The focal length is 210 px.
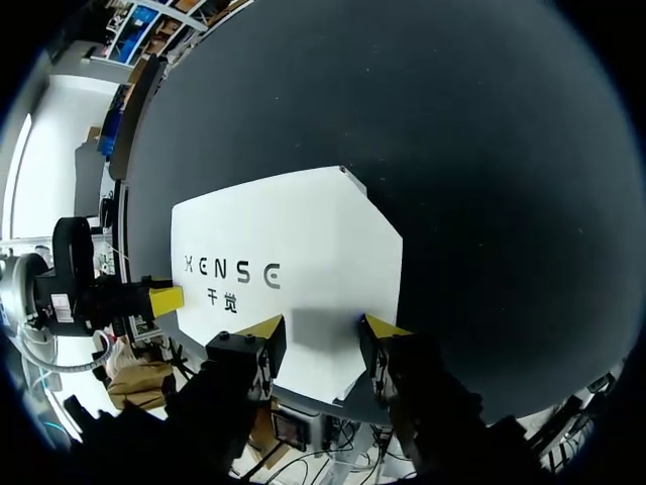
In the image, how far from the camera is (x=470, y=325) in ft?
0.355

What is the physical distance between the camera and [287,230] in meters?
0.122

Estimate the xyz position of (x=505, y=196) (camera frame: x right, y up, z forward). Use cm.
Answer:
(11.5, 3.0, 9.7)

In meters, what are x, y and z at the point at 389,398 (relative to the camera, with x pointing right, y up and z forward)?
(0.023, -0.057, 0.061)

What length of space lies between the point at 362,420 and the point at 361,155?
22.3cm

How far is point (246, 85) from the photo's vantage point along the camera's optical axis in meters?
0.191

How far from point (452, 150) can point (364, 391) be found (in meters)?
0.191

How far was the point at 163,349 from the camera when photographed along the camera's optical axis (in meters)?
1.623

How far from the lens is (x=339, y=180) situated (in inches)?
4.29

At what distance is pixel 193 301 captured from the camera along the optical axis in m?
0.172

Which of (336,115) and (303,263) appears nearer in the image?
(303,263)

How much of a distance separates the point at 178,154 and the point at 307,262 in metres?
0.309

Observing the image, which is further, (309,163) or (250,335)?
(309,163)

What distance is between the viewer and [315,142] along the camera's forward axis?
6.05 inches

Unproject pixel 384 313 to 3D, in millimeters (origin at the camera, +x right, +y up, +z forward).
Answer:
(36, -43, 121)

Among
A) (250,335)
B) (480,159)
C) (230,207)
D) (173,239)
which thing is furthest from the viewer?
(173,239)

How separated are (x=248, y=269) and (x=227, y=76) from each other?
283mm

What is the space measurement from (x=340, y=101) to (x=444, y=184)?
0.337 feet

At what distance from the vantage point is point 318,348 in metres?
0.114

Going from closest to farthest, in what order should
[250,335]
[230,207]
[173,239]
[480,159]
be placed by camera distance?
[250,335] < [480,159] < [230,207] < [173,239]

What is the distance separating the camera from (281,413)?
74.4 centimetres

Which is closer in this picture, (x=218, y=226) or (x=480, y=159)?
(x=480, y=159)

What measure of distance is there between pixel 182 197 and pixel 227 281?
7.38 inches
